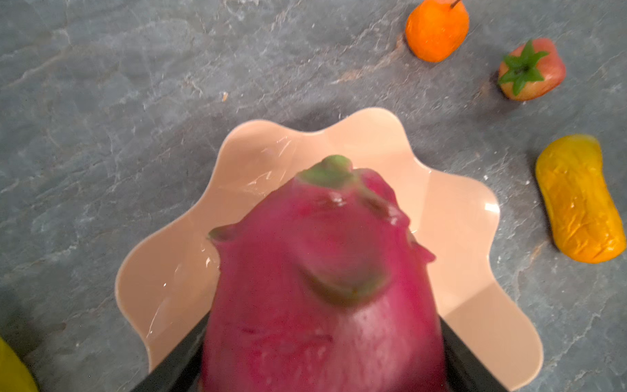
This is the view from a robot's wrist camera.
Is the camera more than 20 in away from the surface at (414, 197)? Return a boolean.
False

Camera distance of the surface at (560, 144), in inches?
9.1 in.

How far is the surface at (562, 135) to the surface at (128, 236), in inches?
18.4 in.

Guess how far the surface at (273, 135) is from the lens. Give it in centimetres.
15.3 cm.

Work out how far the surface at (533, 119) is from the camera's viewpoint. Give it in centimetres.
26.6 cm.

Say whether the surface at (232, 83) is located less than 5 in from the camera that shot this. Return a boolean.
False

